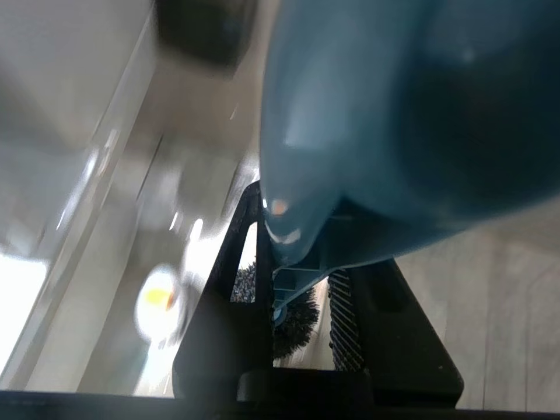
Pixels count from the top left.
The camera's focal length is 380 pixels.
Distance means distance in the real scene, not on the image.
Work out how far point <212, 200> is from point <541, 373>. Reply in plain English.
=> Roughly 69.0 centimetres in a straight line.
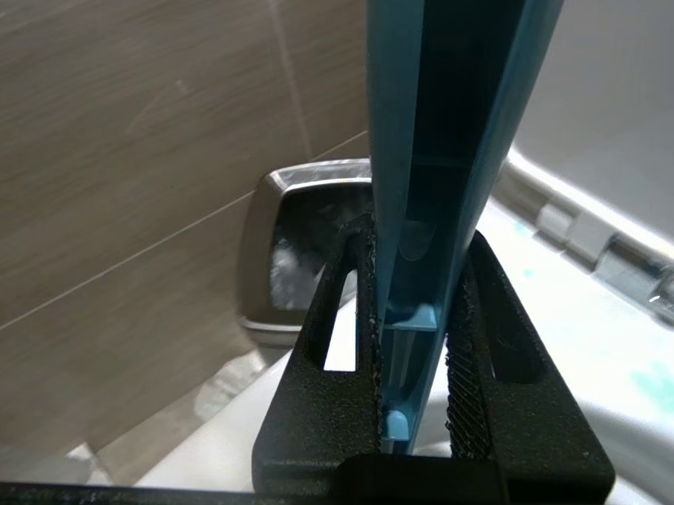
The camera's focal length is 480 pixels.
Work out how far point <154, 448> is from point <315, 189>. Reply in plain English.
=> Roughly 45.0 centimetres in a straight line.
